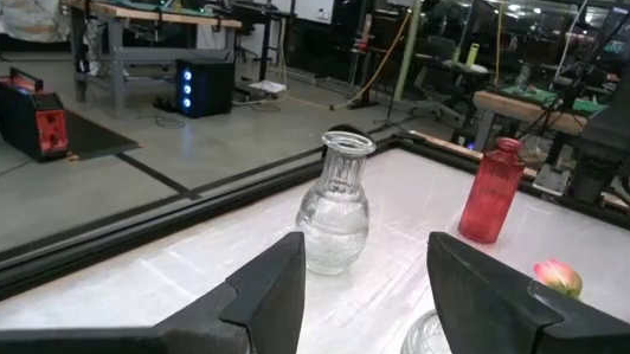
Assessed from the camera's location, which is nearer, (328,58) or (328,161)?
(328,161)

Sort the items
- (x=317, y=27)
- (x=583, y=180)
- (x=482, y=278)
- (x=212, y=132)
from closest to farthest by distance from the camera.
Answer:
(x=482, y=278)
(x=583, y=180)
(x=212, y=132)
(x=317, y=27)

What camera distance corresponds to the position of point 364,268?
1.304 ft

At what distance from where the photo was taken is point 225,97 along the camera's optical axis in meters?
3.565

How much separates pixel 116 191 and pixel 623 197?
7.087ft

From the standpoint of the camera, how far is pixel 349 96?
16.565ft

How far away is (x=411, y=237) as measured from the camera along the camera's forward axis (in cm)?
47.2

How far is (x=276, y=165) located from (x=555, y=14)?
137.30 inches

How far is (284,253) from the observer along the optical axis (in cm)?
9.0

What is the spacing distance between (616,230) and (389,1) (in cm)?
440.0

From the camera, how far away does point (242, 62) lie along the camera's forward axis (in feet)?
17.083

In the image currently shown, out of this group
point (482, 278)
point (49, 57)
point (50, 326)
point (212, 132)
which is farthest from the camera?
point (49, 57)

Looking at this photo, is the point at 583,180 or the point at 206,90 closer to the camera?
the point at 583,180

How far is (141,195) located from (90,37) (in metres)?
1.735

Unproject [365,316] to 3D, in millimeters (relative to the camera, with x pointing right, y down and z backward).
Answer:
(44, 122, -331)

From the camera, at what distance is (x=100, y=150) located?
8.190ft

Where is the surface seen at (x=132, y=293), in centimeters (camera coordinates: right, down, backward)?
(-14.9, 9.5, -31.6)

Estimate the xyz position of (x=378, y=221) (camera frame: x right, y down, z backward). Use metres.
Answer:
(0.083, 0.059, -0.499)

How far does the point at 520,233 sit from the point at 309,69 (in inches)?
210.69

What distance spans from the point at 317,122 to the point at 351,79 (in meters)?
1.543

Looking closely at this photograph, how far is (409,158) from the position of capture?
2.493ft

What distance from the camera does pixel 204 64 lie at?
10.678 feet
